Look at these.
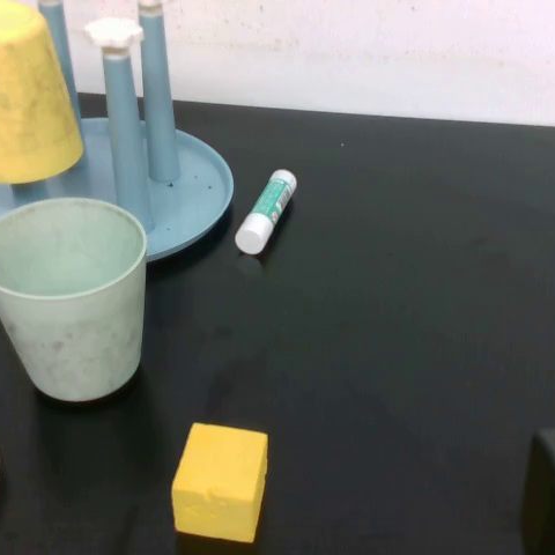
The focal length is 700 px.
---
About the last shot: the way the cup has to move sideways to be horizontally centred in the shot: right.
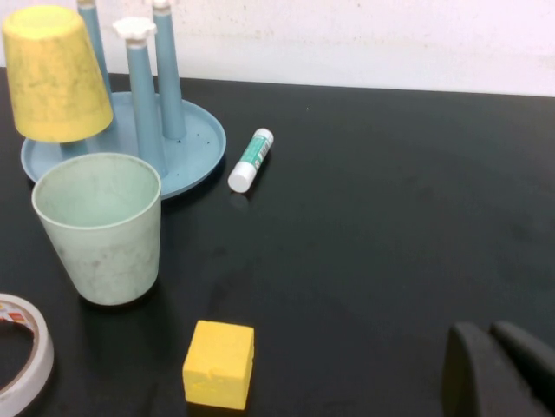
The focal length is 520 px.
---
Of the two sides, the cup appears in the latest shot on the left.
